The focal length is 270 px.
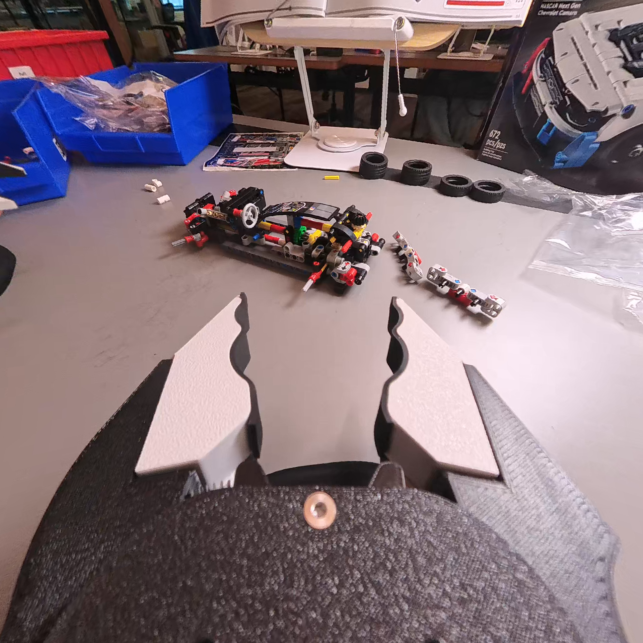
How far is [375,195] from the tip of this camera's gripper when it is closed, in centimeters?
30.9

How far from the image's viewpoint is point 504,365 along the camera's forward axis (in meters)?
0.210

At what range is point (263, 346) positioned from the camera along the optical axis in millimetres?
226

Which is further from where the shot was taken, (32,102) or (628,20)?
(32,102)

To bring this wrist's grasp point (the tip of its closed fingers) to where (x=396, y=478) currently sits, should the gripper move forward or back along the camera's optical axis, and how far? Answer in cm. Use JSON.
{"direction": "back", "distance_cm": 9.5}

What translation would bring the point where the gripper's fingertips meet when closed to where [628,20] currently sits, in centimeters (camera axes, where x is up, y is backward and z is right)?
(31.2, -14.0, 33.4)

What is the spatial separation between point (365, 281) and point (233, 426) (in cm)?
22.7

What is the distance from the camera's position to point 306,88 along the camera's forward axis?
0.488 meters

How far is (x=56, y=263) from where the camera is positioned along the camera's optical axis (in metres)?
0.303

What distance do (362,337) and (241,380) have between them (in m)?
0.159

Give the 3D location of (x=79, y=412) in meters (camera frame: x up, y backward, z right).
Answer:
(-0.064, -0.192, -0.172)

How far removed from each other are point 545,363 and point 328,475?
7.41 inches

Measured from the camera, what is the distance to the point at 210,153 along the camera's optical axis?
0.517 metres

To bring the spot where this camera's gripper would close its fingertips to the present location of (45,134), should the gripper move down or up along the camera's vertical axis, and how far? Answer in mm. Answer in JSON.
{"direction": "up", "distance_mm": 268}

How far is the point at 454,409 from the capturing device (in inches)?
2.89

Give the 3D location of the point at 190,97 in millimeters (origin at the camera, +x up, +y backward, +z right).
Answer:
(380, -458, -222)

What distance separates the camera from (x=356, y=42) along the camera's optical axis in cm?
37.2

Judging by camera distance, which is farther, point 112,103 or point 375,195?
point 112,103

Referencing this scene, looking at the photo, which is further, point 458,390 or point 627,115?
point 627,115

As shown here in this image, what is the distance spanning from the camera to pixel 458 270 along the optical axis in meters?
0.284

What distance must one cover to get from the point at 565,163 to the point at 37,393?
653 millimetres

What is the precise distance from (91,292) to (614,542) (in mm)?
430

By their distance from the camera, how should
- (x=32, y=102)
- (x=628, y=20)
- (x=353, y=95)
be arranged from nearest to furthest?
(x=628, y=20) < (x=32, y=102) < (x=353, y=95)

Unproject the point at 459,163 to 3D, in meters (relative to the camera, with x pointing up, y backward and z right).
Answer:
(0.272, -0.465, 0.237)

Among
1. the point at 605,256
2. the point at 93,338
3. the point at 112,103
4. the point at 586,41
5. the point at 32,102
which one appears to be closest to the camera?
the point at 93,338

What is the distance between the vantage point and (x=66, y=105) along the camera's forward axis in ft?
1.478

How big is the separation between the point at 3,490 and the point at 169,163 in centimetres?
49.7
